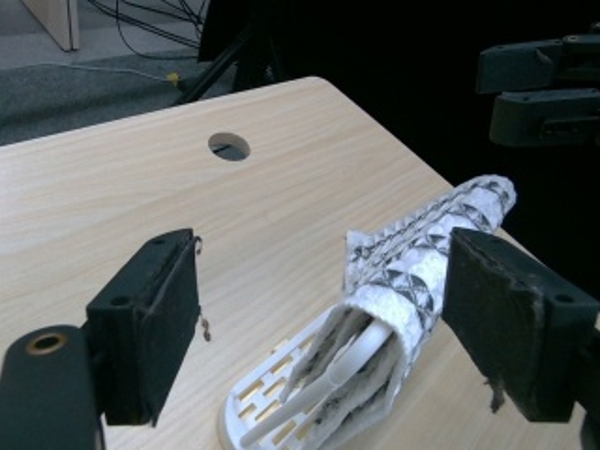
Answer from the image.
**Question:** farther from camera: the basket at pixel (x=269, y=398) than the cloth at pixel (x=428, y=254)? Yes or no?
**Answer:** Yes.

